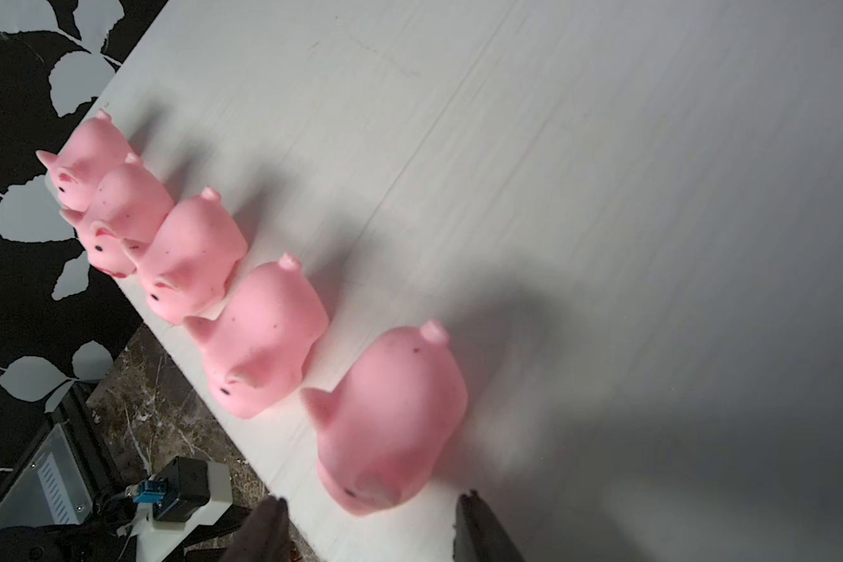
Measured horizontally, which side edge of the photo is a longer distance from the pale-pink pig near 96,150: left or right?
right
Compared with the spot now at the image centre, does the pale-pink pig near 96,150 slip out of the picture earlier or later when the camera turns right?
earlier
To bring the camera into contact with one of the pink pig near 389,418 or the pale-pink pig near 96,150, which needs more travel?
the pale-pink pig
